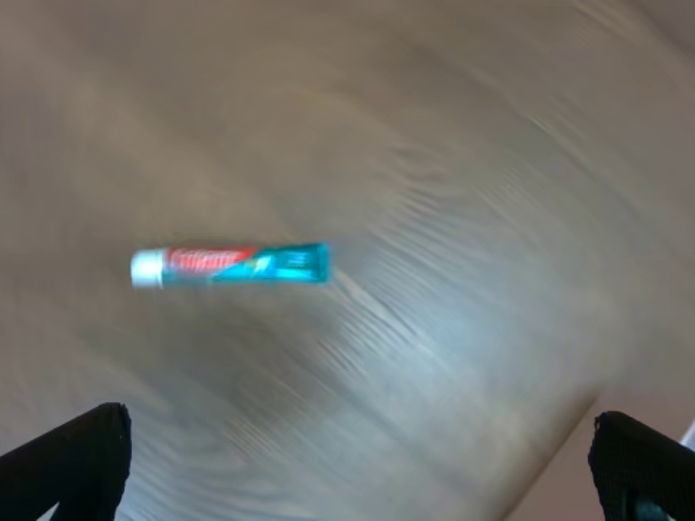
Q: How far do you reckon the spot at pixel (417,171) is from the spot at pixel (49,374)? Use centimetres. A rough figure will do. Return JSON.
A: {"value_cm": 33}
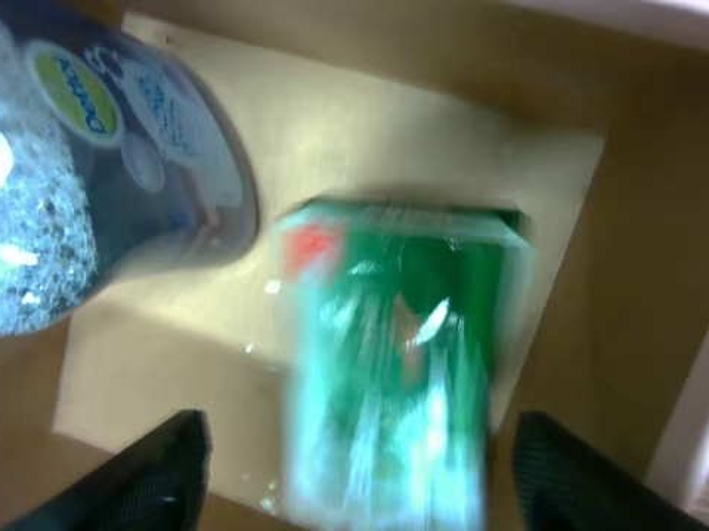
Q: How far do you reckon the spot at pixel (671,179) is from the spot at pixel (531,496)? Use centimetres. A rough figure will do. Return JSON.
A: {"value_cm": 7}
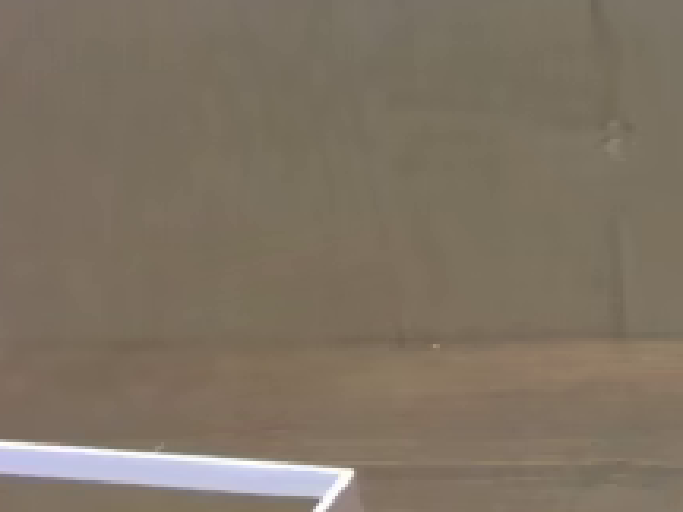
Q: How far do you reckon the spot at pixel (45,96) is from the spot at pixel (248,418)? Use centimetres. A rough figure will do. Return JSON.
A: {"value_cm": 25}
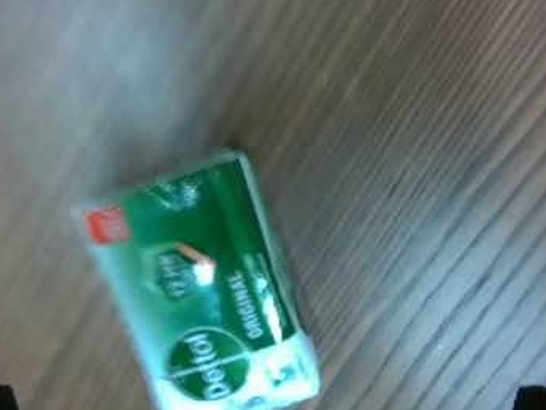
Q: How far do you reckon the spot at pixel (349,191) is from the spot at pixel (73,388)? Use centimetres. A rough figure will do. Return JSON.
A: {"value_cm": 14}
